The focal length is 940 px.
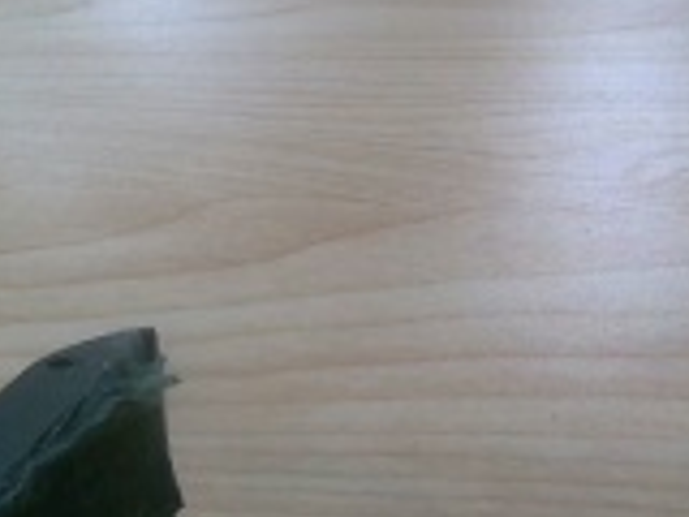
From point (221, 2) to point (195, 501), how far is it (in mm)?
186

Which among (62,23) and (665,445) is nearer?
(665,445)

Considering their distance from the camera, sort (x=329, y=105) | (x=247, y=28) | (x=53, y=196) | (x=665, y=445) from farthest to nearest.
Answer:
(x=247, y=28)
(x=329, y=105)
(x=53, y=196)
(x=665, y=445)

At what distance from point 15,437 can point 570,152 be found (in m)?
0.16

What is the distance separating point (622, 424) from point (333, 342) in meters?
0.06

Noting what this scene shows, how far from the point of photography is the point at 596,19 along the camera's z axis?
0.27 meters

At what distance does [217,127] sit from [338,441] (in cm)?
10.7

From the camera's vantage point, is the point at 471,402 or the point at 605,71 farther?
the point at 605,71

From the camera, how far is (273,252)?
0.647ft

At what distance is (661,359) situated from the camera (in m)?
0.16

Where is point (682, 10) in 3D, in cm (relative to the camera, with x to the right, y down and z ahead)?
(9.9, -7.3, 26.9)

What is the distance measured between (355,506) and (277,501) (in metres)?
0.01

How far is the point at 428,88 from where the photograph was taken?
0.802 feet

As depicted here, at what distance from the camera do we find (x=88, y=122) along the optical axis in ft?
0.80

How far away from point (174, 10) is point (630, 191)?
0.509 feet

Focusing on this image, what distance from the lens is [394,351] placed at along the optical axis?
0.562ft

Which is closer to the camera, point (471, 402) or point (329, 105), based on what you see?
point (471, 402)

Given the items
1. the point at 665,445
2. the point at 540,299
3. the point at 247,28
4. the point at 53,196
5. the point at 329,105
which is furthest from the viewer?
the point at 247,28

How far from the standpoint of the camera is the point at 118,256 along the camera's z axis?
201mm

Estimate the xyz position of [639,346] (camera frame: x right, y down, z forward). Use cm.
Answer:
(5.4, 1.6, 16.5)

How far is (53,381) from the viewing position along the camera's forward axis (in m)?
0.09

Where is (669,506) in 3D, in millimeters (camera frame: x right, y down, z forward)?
(50, 38, 138)

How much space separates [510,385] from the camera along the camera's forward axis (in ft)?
0.53
